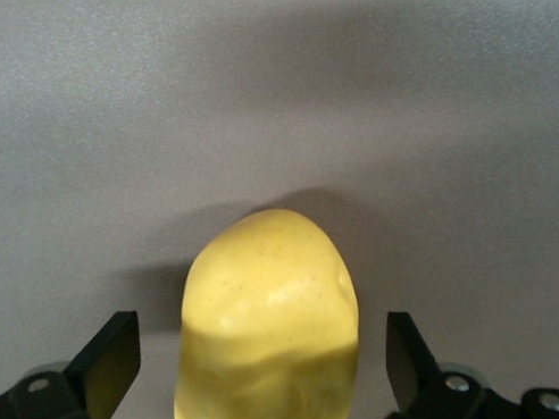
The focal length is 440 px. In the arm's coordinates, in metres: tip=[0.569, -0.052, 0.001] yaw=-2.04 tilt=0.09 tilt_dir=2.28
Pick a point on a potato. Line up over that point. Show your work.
Potato: pixel (268, 330)
Going straight down, the gripper lands at: (263, 342)
Error right in the image ≈ 0.006 m
Error up in the image ≈ 0.026 m
Image right, in the arm's axes = (cos(yaw), sin(yaw)) = (cos(-2.04), sin(-2.04)) = (-0.452, -0.892)
Image up, in the arm's axes = (-sin(yaw), cos(yaw)) = (0.892, -0.452)
Move = error right · image right + error up · image up = 0.006 · (-0.452, -0.892) + 0.026 · (0.892, -0.452) = (0.020, -0.017) m
New position = tip + move = (0.569, -0.052) + (0.020, -0.017) = (0.589, -0.069) m
Distance to move = √(0.020² + (-0.017)²) = 0.026 m
Already lined up (within 0.02 m)? 0.026 ≥ 0.02, so no
